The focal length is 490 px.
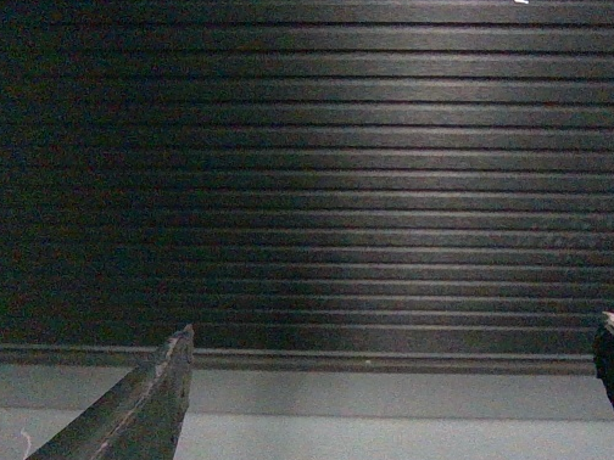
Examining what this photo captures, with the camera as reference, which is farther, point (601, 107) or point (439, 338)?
point (439, 338)

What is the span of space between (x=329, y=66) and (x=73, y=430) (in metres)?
0.397

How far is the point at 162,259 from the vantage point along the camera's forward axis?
21.15 inches

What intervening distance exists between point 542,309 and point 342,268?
0.232 meters

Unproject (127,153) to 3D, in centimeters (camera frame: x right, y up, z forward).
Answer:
(-17.1, 7.3, 48.1)

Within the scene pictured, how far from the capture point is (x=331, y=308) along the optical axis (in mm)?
558

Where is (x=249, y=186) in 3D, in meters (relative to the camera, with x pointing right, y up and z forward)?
(-0.056, 0.043, 0.490)

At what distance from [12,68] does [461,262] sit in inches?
18.30

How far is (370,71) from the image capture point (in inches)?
16.79

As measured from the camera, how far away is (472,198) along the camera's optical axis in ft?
1.568

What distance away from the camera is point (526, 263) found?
0.509 metres

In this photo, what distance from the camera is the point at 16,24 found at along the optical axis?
0.432 m

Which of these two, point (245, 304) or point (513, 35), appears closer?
point (513, 35)

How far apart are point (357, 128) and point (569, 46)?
0.636ft

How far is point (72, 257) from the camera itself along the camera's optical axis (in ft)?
1.769

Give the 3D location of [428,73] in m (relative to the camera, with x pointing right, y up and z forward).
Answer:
(0.107, 0.138, 0.423)

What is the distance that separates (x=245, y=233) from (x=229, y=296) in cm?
8.5

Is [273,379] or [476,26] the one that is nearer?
[476,26]

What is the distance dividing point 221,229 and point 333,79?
0.192 meters

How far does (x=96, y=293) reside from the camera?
0.562 metres

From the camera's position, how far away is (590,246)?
0.488 meters
